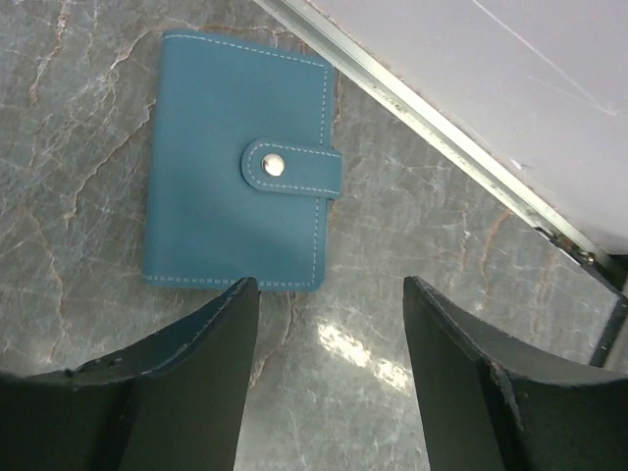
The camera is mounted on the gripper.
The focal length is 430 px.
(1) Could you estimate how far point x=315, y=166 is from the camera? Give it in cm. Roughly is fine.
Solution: 18 cm
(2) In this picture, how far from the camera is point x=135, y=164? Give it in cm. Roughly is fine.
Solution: 19 cm
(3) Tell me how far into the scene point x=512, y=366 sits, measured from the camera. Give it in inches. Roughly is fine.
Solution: 3 in
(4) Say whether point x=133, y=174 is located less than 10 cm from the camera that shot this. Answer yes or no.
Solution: No
